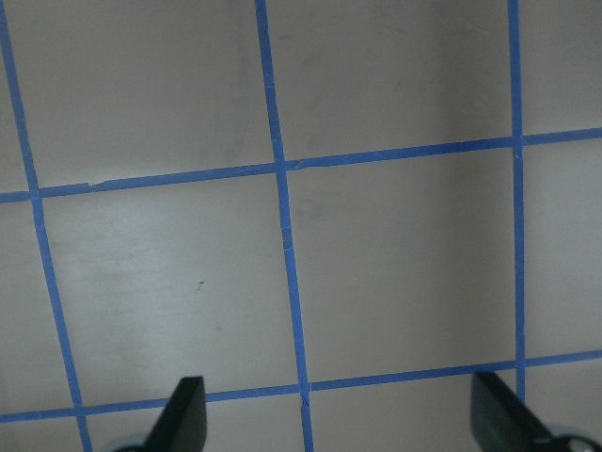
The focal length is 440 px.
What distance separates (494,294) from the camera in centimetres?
46.3

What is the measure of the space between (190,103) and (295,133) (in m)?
0.106

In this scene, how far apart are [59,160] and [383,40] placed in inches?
13.25

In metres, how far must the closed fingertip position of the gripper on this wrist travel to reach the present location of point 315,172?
0.300

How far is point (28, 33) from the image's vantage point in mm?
411

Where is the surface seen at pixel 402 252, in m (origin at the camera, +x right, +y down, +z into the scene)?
(0.104, 0.026, 0.453)

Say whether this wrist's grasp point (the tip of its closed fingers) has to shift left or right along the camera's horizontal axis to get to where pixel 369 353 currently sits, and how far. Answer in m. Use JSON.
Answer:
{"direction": "right", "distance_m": 0.060}

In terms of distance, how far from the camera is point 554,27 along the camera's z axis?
0.424 m

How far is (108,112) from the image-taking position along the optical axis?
42.3 centimetres

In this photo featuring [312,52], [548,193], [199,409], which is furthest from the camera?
[548,193]

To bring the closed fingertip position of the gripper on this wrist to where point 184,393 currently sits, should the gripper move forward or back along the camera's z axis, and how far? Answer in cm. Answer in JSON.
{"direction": "back", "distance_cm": 2.8}

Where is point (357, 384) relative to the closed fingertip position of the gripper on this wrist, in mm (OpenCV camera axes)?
(48, 113, 314)

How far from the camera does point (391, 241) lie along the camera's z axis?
451mm

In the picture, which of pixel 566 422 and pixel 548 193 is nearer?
pixel 548 193

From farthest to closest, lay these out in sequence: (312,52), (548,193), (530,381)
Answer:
(530,381) → (548,193) → (312,52)

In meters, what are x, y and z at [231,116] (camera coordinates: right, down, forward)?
(-0.069, -0.109, 0.427)

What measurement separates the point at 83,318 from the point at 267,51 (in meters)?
0.330

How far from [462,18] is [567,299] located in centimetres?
31.2

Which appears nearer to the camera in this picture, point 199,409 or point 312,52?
point 199,409

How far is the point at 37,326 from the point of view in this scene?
1.485 feet

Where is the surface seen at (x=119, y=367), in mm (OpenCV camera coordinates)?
(-194, 149, 463)

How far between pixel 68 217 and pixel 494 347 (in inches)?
18.31

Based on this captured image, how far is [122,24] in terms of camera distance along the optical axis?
412 millimetres

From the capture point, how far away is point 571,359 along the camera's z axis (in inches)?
18.78

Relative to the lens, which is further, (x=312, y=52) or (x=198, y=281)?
(x=198, y=281)

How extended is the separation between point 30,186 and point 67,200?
0.037 metres

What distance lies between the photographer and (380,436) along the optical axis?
0.484 m
